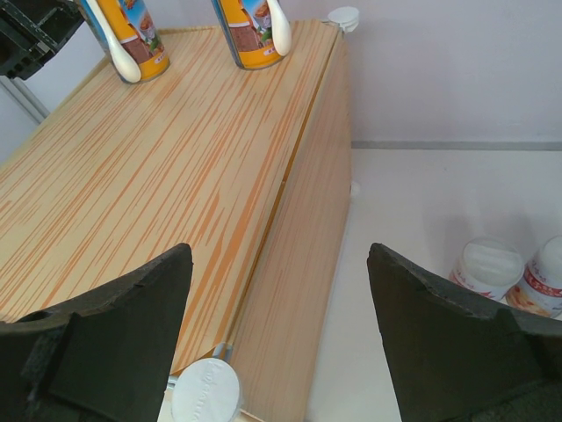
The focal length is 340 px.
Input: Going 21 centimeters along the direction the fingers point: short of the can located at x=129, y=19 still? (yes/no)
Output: Yes
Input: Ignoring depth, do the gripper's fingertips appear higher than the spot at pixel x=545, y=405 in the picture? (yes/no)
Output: Yes
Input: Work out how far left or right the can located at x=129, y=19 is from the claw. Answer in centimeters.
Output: Left: 16.0 centimeters
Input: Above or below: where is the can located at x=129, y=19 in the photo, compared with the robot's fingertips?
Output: Above
